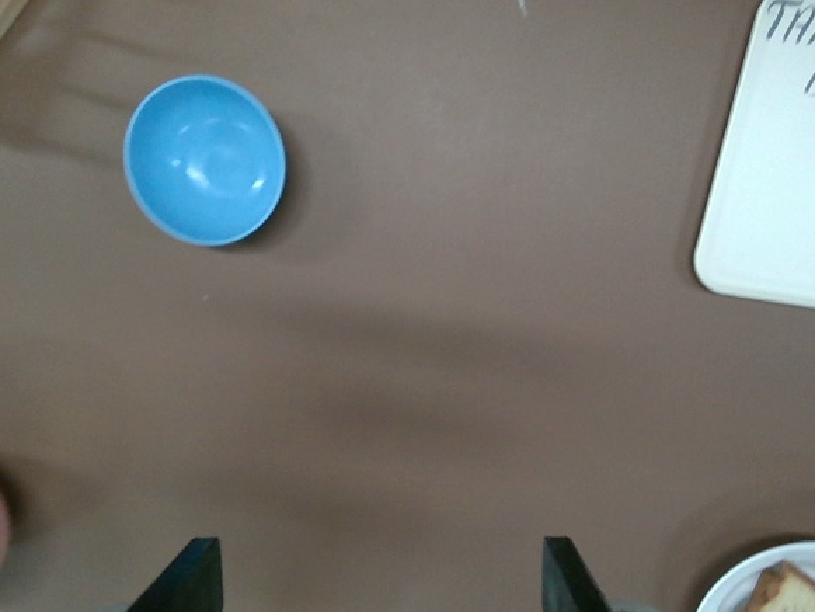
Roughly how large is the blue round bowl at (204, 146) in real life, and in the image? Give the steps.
True size ≈ 13.9 cm
Opposite edges: (204, 75), (204, 244)
Size in the image = 244 - 75 = 169 px
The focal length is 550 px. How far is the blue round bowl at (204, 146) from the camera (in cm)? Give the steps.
Distance = focal length · true size / size in the image = 550 · 13.9 / 169 = 45.2 cm
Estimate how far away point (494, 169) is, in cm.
49.1
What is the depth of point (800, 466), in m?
0.55
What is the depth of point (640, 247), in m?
0.50
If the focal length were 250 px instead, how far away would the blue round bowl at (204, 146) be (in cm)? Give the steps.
Distance = focal length · true size / size in the image = 250 · 13.9 / 169 = 20.6 cm
